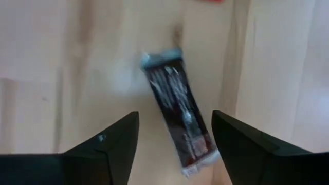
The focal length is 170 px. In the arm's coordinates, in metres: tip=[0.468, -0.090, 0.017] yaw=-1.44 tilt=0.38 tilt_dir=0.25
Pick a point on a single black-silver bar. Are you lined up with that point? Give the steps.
Single black-silver bar: pixel (179, 119)
Spot straight below the gripper: (179, 119)
Error right in the picture ≈ -0.001 m
Error up in the picture ≈ 0.000 m
Picture right, in the arm's axes = (cos(yaw), sin(yaw)) = (cos(-1.44), sin(-1.44)) = (0.130, -0.991)
Picture up, in the arm's axes = (-sin(yaw), cos(yaw)) = (0.991, 0.130)
Move = error right × picture right + error up × picture up = -0.001 × (0.130, -0.991) + 0.000 × (0.991, 0.130) = (0.000, 0.001) m
New position = tip + move = (0.468, -0.090) + (0.000, 0.001) = (0.468, -0.089) m
Length of the move = √(0.000² + 0.001²) = 0.001 m
Lined up (within 0.02 m)? 0.001 < 0.02, so yes
